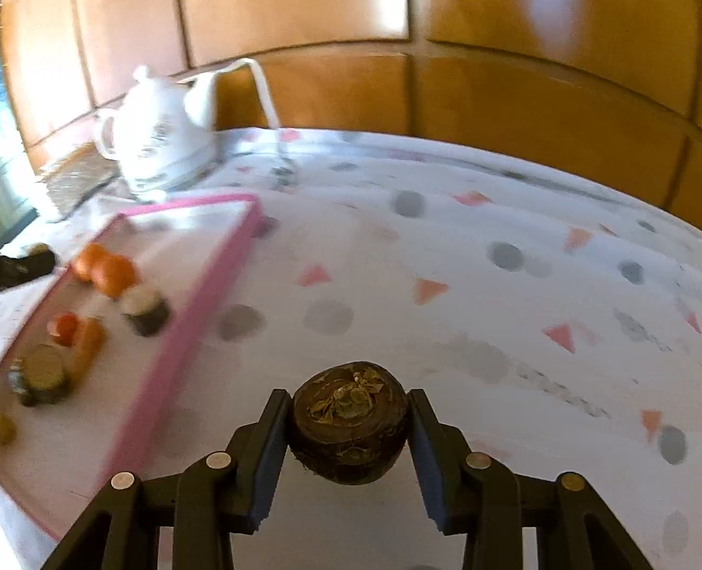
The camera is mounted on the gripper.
1. The spot at column 485, row 100 vs the spot at column 443, row 499: is the first one farther from the camera? Answer in JSON.
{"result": true}
2. What's the camera depth reading for the spot at column 438, row 470? Give it in m. Answer in JSON.
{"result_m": 0.071}
3. The spot at column 83, row 424 is how far from the camera? Give it in m. Answer in JSON.
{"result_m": 0.145}
4. How far into the scene is the spot at column 323, row 366, counting from the camera? Give it in m. Answer in JSON.
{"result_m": 0.185}
5. what is distance of the spot at column 400, row 345 to the camera
Give it in m. Answer in JSON.
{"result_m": 0.197}
